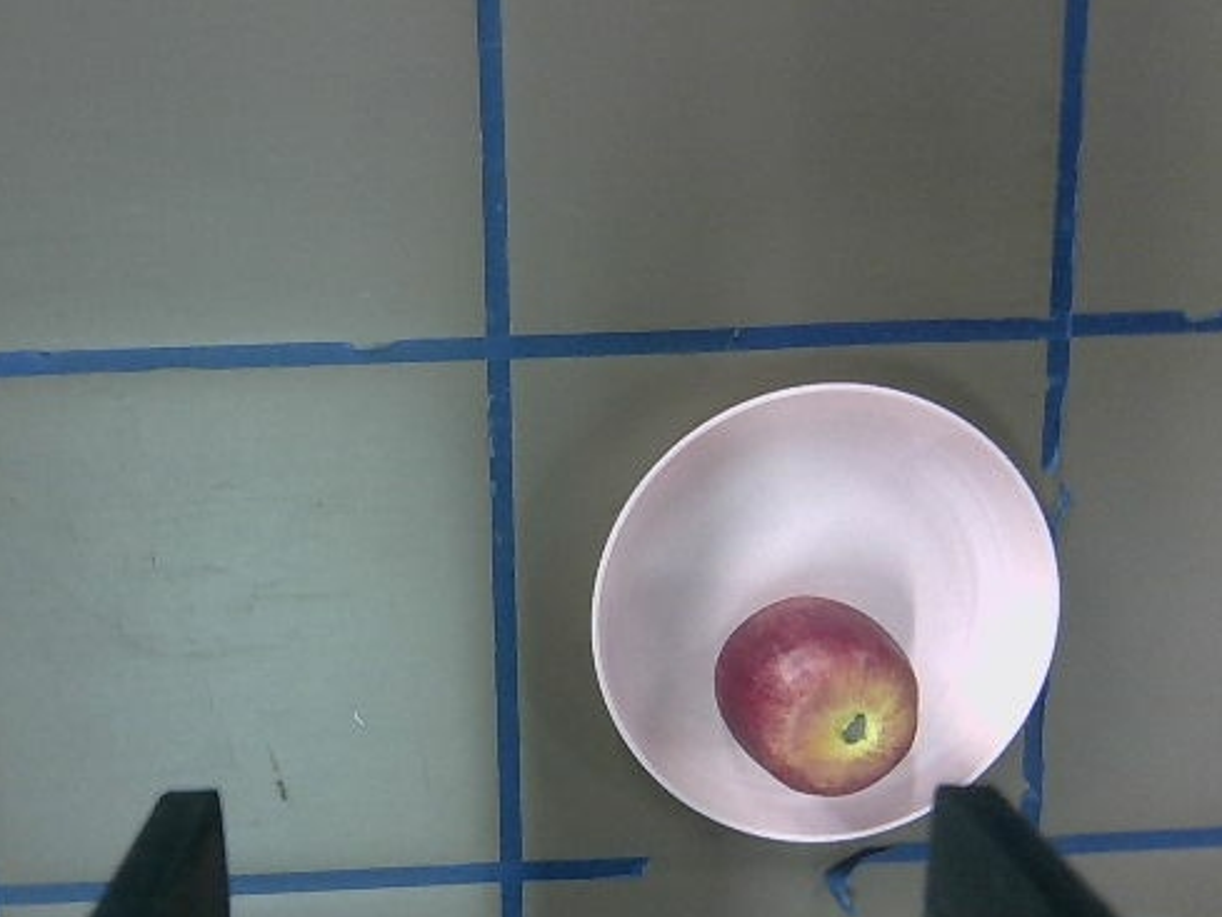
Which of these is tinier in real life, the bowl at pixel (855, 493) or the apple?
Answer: the apple
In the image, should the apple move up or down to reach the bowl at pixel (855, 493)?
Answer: up
